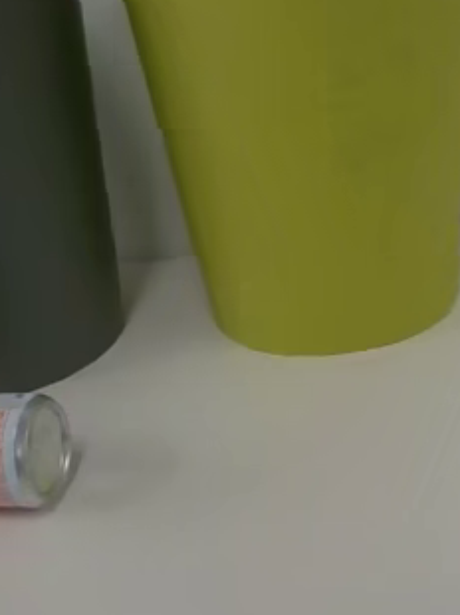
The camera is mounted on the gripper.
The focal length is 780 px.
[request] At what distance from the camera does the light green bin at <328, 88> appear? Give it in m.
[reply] roughly 0.375 m
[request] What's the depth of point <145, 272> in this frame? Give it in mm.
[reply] roughly 606 mm
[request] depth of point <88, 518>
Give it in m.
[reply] roughly 0.346 m
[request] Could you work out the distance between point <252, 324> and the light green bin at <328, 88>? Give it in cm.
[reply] roughly 14.4 cm
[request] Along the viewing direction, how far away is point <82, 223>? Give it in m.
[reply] roughly 0.459 m
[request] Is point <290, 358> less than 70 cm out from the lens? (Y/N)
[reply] Y
